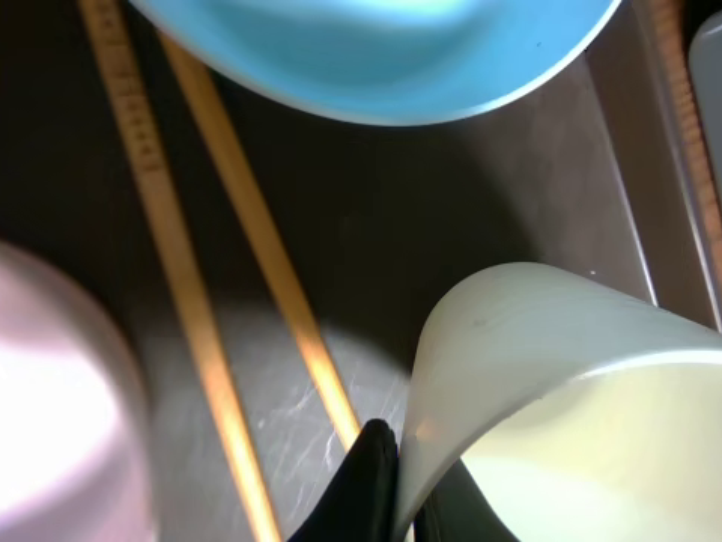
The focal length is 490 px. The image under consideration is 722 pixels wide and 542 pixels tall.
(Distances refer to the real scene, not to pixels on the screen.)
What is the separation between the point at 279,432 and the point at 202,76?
0.333ft

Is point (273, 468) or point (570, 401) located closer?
point (570, 401)

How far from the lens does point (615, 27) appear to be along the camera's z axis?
0.15m

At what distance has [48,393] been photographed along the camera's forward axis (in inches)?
5.19

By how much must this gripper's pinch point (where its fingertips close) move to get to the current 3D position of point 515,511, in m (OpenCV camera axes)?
(0.031, 0.023, 0.018)

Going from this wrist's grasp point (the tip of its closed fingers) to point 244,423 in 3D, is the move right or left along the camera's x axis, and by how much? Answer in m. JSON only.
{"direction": "left", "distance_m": 0.040}

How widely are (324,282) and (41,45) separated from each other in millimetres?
90

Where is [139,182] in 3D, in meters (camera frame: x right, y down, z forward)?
(-0.057, -0.023, 0.130)

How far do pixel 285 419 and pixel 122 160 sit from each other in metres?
0.08

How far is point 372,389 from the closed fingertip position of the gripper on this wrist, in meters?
0.06

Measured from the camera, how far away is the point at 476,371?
3.08 inches

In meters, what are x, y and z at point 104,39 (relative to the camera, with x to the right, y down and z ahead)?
(-0.063, -0.057, 0.124)

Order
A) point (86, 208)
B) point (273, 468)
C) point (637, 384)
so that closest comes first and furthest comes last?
point (637, 384) < point (86, 208) < point (273, 468)

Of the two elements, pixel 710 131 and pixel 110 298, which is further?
pixel 710 131

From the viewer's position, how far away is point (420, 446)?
0.07m

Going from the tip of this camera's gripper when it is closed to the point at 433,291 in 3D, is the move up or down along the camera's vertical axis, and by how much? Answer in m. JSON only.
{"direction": "up", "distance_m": 0.028}

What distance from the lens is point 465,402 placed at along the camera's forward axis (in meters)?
0.07

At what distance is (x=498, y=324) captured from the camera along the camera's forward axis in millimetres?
91

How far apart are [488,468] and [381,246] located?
0.223ft

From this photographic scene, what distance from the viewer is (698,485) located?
0.296 ft

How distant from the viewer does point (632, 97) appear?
0.493ft

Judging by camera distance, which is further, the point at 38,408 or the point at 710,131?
the point at 710,131

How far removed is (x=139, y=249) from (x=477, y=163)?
0.323 feet

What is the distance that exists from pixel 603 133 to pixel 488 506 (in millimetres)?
134

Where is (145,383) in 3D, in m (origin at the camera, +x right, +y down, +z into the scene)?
(-0.059, 0.031, 0.138)

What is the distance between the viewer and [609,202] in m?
0.16

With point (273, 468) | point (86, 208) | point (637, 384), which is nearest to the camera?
point (637, 384)
